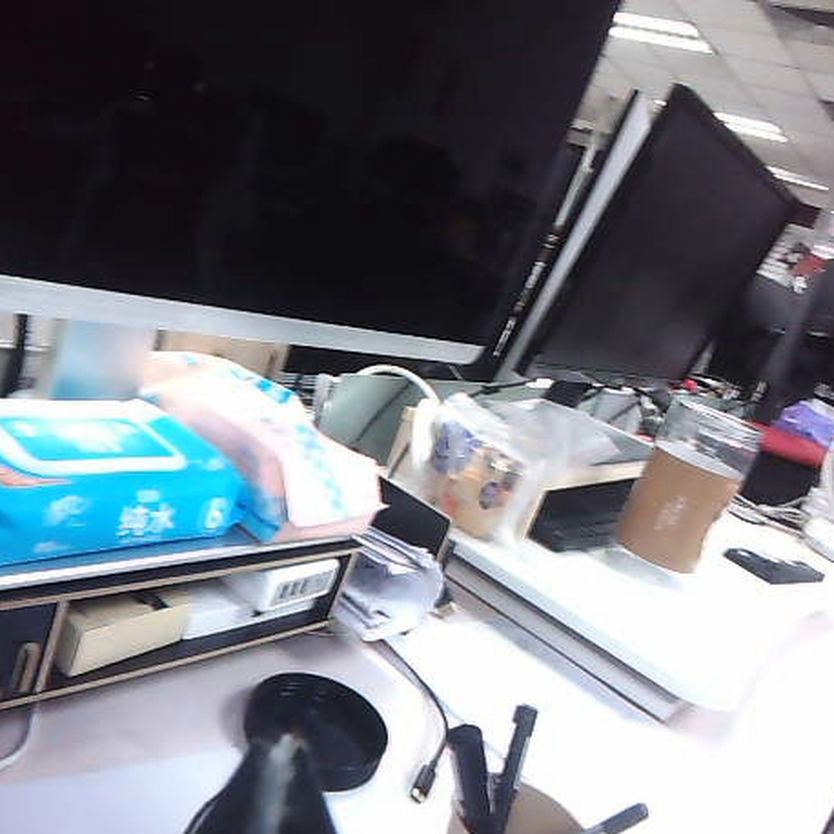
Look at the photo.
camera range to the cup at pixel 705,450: 91.7 centimetres
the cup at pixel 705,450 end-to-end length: 18.3 centimetres
